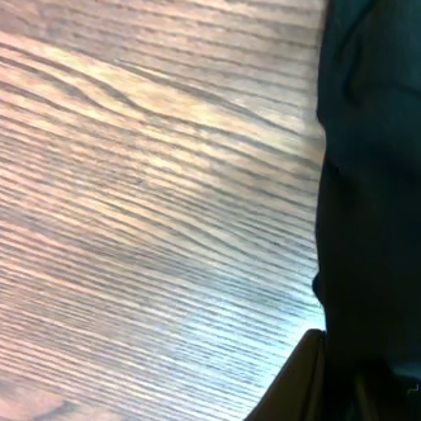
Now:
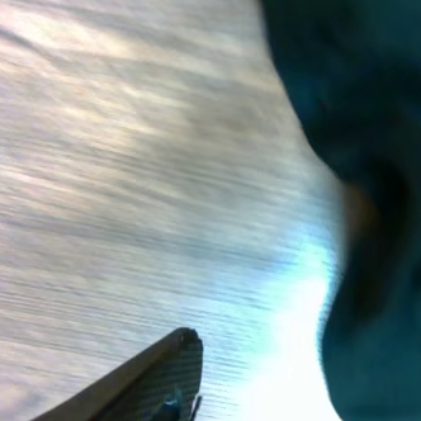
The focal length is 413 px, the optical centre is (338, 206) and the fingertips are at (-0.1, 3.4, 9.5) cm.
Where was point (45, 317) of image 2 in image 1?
[94, 334]
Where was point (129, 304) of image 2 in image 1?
[171, 332]
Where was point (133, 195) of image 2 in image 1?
[193, 237]
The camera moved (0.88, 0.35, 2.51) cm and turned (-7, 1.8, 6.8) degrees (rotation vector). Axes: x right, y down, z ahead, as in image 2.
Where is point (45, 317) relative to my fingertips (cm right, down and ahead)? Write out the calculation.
In image 1: (94, 334)
Lens distortion: small
With the camera's turn undone = (94, 334) rotated by (7, -1.8, -6.8) degrees = (99, 310)
Parallax in x = 99 - 45 = 54 px
Pixels from centre = 99 - 338 = -239 px
Depth = (focal length * move right - pixels from centre * move ahead) / parallax = (413 * 0.88 - (-239) * 2.51) / 54 = (363.44 - (-599.89)) / 54 = 963.33 / 54 = 17.8 cm
Right of the camera ~ -12.8 cm
Down from the camera ~ 4.9 cm
From the fingertips = (right, down, depth) - fingertips = (-12.8, 4.9, 17.8) - (-0.1, 3.4, 9.5) = (-12.7, 1.5, 8.3) cm
Between the fingers? no
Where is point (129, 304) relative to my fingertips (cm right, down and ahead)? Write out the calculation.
In image 1: (171, 332)
Lens distortion: small
With the camera's turn undone = (171, 332) rotated by (7, -1.8, -6.8) degrees = (174, 299)
Parallax in x = 174 - 129 = 45 px
Pixels from centre = 174 - 338 = -164 px
Depth = (focal length * move right - pixels from centre * move ahead) / parallax = (413 * 0.88 - (-164) * 2.51) / 45 = (363.44 - (-411.64)) / 45 = 775.08 / 45 = 17.2 cm
Right of the camera = (x - centre x) * depth / focal length = (129 - 338) * 17.2 / 413 = -8.7 cm
Down from the camera = (y - centre y) * depth / focal length = (304 - 206) * 17.2 / 413 = 4.1 cm
From the fingertips = (right, down, depth) - fingertips = (-8.7, 4.1, 17.2) - (-0.1, 3.4, 9.5) = (-8.6, 0.7, 7.7) cm
Between the fingers? no
